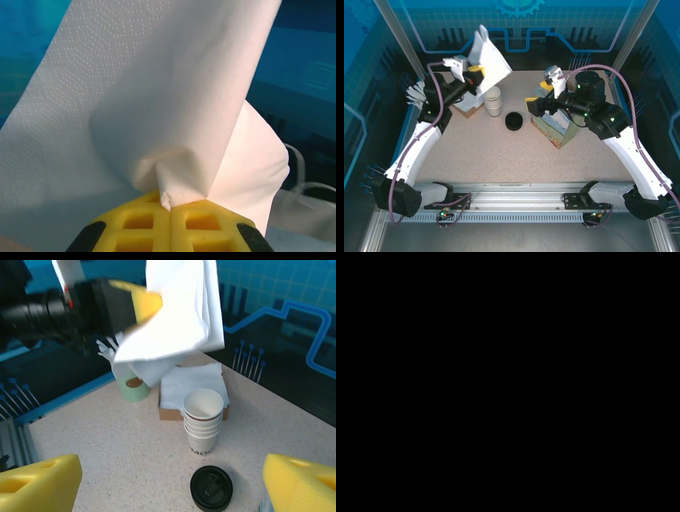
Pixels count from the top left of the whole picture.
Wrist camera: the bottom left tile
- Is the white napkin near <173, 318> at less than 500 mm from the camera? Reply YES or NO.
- YES
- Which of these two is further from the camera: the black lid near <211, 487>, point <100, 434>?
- My answer is point <100, 434>.
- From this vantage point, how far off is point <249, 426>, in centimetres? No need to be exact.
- Estimated at 60 cm.
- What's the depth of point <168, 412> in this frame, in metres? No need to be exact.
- The depth is 0.61 m.
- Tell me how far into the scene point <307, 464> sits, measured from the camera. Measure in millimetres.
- Approximately 77 mm.
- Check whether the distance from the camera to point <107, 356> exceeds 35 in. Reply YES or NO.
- NO
